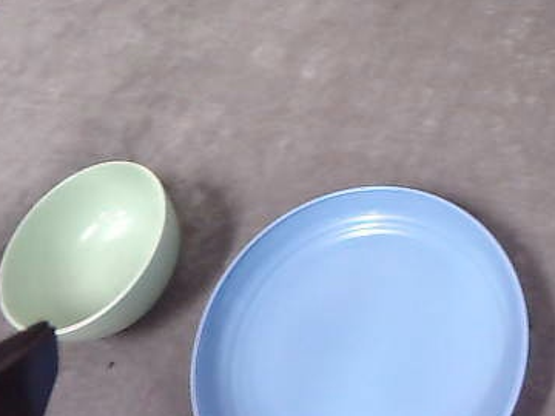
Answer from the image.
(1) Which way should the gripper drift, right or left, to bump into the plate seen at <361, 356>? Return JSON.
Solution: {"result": "right"}
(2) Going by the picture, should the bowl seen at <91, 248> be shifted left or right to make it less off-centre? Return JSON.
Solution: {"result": "right"}
